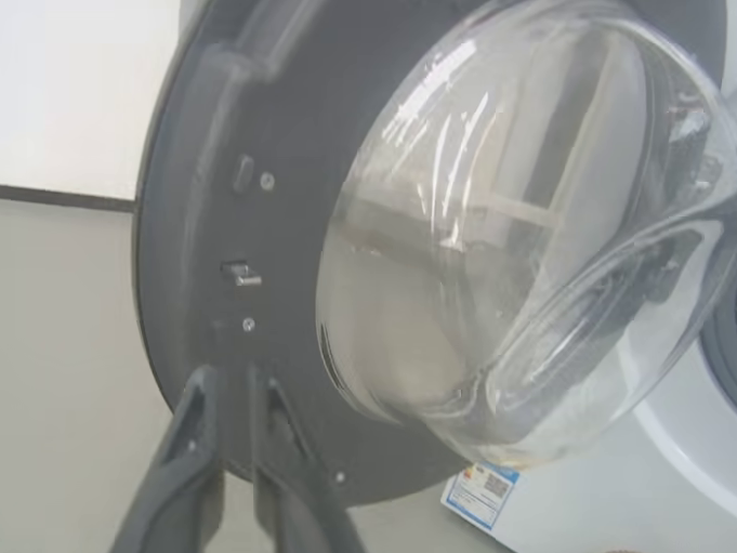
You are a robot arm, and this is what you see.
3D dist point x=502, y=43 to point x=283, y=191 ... 4.5 inches.
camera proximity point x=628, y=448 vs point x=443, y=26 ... Point x=443, y=26.
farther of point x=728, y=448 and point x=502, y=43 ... Point x=728, y=448.
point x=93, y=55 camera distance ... 47.9 inches.
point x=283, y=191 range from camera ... 8.5 inches.
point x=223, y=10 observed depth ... 7.4 inches.
